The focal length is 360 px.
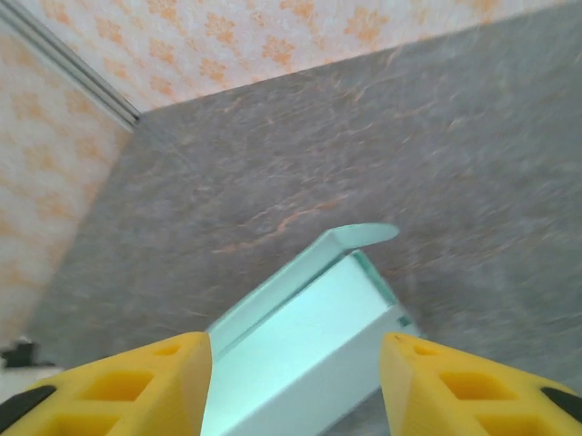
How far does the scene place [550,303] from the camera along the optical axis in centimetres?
25.7

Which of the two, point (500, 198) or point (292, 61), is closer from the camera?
point (500, 198)

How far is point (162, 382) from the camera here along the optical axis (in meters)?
0.07

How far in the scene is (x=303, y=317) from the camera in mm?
191

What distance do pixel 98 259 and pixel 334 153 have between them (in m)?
0.41

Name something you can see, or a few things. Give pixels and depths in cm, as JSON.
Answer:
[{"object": "box", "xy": [309, 337], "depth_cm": 18.5}]

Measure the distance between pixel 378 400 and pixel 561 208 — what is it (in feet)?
0.70

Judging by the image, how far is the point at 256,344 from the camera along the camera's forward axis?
0.20 m

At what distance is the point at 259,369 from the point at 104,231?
515 mm

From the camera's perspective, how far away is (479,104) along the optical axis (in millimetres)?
372

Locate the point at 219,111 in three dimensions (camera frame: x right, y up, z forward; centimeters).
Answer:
(-13.1, 18.1, 61.9)

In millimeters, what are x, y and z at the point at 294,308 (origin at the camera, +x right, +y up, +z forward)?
(0, -51, 195)

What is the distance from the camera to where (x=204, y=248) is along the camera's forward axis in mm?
462

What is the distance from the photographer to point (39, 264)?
667 millimetres

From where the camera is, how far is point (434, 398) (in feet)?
0.20

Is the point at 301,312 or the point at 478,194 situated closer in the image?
the point at 301,312

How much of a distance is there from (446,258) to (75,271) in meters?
0.57

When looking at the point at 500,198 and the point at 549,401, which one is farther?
the point at 500,198
